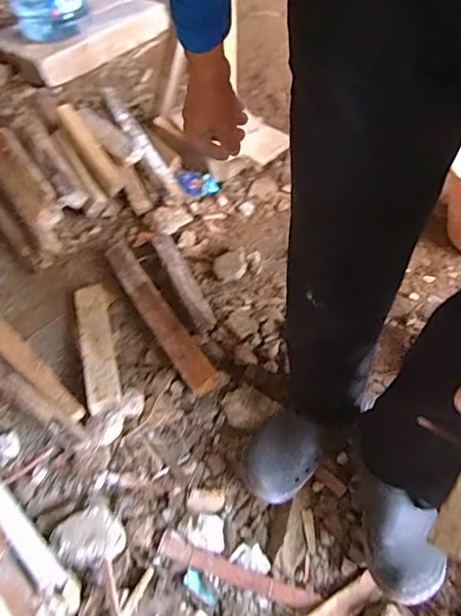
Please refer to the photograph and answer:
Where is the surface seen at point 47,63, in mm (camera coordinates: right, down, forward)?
(-628, -837, 1747)

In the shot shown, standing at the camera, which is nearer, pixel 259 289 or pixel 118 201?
pixel 259 289

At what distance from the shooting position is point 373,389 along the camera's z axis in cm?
96.7

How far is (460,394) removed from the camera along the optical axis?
0.331m

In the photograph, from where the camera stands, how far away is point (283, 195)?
1295mm

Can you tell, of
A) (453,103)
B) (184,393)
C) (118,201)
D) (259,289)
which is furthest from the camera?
(118,201)

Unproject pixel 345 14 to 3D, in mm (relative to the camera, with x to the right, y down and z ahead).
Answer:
(97, -246, 429)

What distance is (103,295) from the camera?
3.640 ft

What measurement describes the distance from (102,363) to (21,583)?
384 millimetres

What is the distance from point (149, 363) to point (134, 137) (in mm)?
650

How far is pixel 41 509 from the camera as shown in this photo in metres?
0.857

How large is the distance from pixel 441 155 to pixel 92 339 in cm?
74.2

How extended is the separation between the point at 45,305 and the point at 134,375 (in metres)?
0.281

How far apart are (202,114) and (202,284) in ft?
1.898

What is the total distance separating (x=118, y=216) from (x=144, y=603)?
34.58 inches

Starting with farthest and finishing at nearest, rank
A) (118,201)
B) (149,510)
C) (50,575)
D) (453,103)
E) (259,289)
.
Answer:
(118,201) → (259,289) → (149,510) → (50,575) → (453,103)

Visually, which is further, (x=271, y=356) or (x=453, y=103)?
(x=271, y=356)

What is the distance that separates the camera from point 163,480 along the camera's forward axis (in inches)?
34.63

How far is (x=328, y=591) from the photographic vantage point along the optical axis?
75.9 centimetres

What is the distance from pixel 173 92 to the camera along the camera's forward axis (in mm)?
1324

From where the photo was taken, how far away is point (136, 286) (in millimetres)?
1122

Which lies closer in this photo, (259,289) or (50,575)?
(50,575)

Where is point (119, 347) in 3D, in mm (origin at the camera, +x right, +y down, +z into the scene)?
(-231, 83, 1056)
